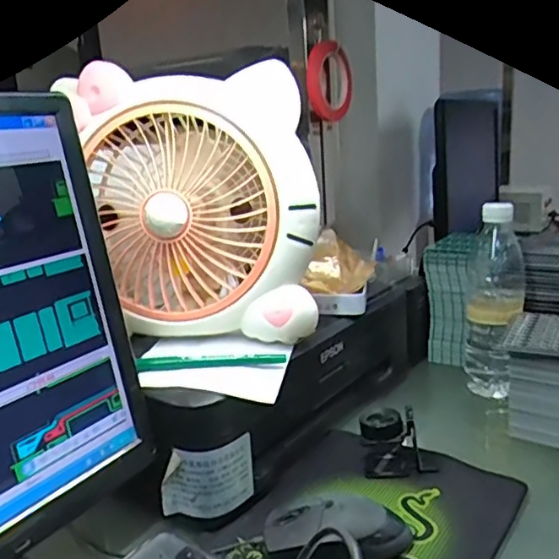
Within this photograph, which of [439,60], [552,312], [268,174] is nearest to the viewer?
[268,174]

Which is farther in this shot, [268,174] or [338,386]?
[338,386]

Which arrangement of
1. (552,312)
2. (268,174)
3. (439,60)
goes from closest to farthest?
1. (268,174)
2. (552,312)
3. (439,60)

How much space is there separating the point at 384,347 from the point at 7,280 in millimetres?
452

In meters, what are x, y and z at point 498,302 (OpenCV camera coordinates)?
(0.248, 0.026, 0.676)

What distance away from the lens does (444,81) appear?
224.3 centimetres

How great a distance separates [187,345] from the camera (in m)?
0.581

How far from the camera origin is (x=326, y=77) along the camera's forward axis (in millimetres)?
922

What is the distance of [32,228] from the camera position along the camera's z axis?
41.5 centimetres

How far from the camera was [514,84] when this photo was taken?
183.9 centimetres

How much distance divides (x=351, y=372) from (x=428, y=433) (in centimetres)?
16.2

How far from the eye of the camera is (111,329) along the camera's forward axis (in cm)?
46.6

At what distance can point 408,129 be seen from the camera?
207.5cm

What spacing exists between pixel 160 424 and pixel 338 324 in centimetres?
22.5

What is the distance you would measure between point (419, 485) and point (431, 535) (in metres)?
0.066

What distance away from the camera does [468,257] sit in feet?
2.439

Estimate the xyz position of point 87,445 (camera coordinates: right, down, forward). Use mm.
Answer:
(-143, 123, 443)

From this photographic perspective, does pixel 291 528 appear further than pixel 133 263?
No

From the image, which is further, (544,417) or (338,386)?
(338,386)

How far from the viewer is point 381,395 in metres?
0.711

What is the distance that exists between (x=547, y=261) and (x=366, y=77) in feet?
4.129

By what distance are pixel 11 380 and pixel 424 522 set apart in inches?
13.36

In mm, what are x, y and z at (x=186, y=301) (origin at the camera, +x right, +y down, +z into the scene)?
(-87, 20, 557)
